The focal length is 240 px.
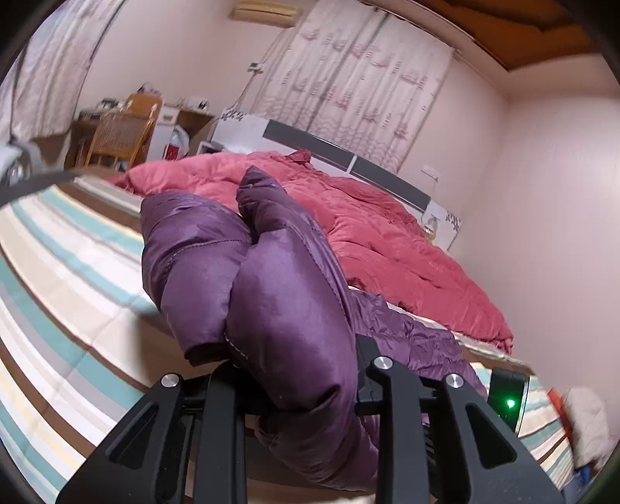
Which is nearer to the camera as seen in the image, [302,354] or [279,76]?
[302,354]

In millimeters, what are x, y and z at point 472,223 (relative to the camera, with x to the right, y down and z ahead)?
(1834, -413, 2213)

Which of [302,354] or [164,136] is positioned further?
[164,136]

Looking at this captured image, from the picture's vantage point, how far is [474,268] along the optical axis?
197.5 cm

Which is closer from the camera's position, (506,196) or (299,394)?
(299,394)

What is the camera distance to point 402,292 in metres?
0.594

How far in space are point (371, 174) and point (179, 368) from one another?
2.379 m

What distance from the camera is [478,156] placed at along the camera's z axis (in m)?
2.093

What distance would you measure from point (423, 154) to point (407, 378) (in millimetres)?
2682

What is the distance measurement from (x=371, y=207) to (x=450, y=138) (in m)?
1.476

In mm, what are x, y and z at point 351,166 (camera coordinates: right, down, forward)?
(413, -921, 2201)

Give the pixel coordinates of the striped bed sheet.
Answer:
[66, 279]

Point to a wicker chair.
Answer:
[116, 136]

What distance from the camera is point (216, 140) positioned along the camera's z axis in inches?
83.82

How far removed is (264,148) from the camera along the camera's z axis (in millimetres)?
2153

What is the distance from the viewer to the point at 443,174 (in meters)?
2.245

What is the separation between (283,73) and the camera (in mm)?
1862

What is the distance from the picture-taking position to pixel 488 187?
208.5cm

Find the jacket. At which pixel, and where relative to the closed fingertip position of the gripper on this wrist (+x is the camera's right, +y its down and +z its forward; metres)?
(271,295), offset (-0.011, -0.024, -0.059)

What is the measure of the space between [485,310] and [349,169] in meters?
1.836
